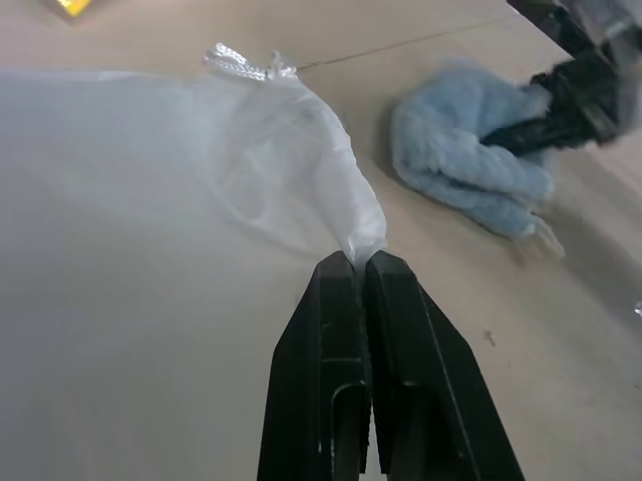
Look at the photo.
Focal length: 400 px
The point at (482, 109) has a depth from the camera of twenty-six centimetres.
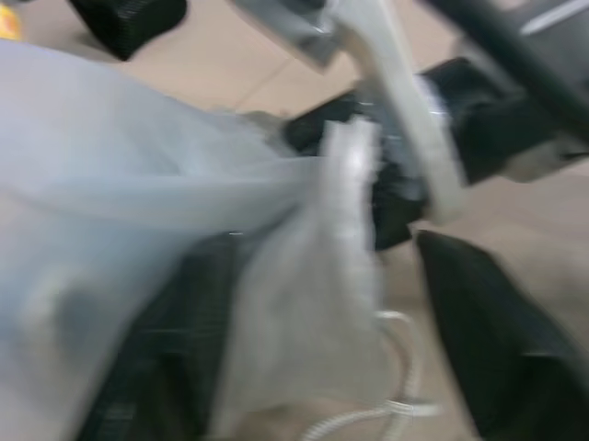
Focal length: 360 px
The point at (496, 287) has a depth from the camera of seven centimetres.
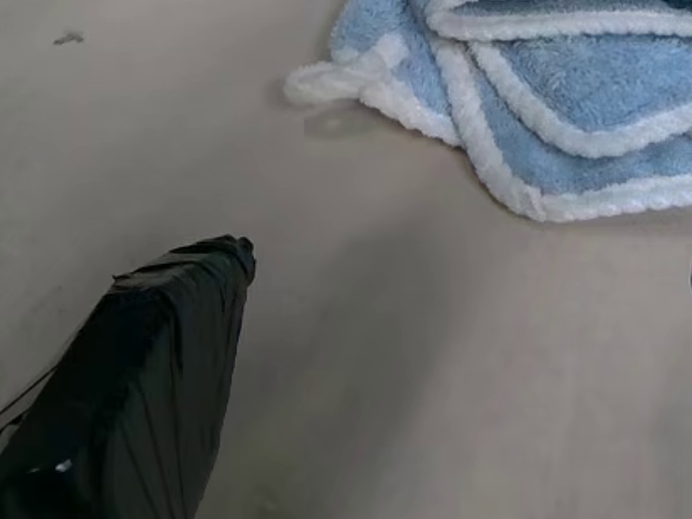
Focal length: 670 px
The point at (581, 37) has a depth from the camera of nineteen centimetres.
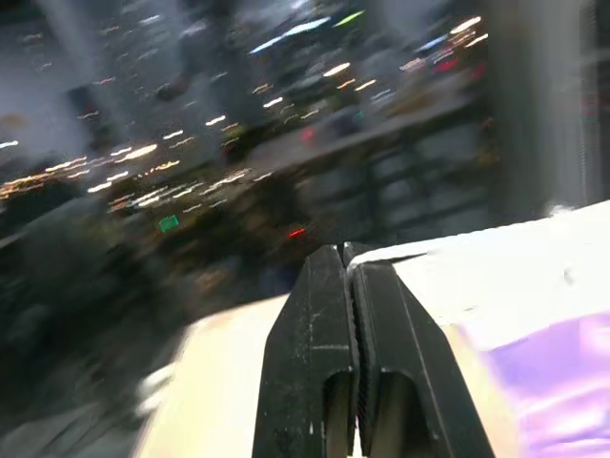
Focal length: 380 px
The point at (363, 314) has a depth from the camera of seven centimetres.
